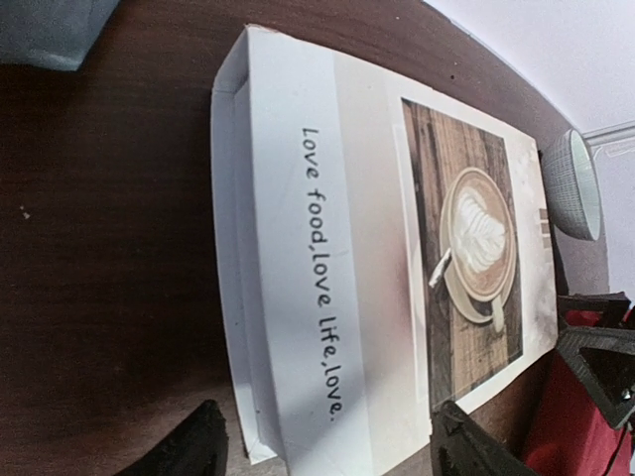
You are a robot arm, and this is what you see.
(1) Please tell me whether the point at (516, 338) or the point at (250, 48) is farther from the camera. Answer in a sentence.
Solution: It's the point at (516, 338).
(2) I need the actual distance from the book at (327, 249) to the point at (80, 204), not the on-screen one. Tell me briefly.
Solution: Around 8.6 cm, point to point.
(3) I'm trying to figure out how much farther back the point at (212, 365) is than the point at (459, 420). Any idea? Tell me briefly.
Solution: Looks like 3.9 cm.
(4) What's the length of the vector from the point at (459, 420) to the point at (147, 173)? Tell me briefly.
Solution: Approximately 12.7 cm.
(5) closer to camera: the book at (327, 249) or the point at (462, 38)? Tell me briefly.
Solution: Closer: the book at (327, 249)
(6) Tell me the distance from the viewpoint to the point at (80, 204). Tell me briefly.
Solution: 9.2 cm or so.
